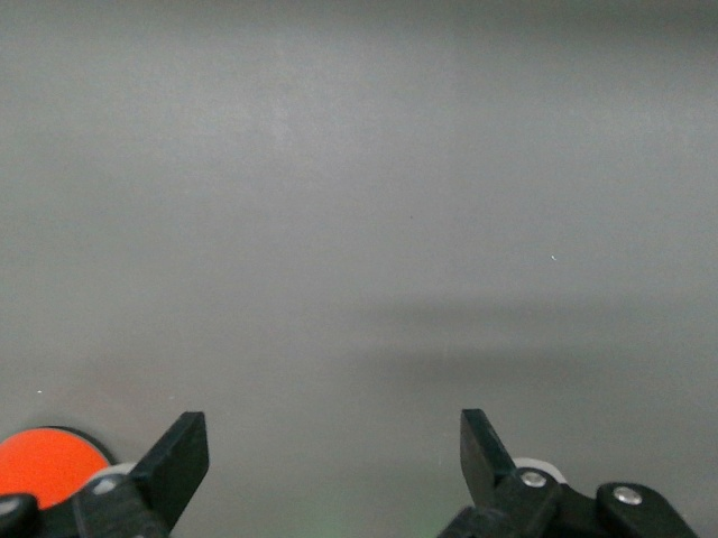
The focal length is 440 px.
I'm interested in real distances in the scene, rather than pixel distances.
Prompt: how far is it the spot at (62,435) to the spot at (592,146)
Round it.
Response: 31 inches

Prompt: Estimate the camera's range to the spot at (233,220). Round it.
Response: 22 inches

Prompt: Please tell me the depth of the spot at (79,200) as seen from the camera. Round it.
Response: 22 inches

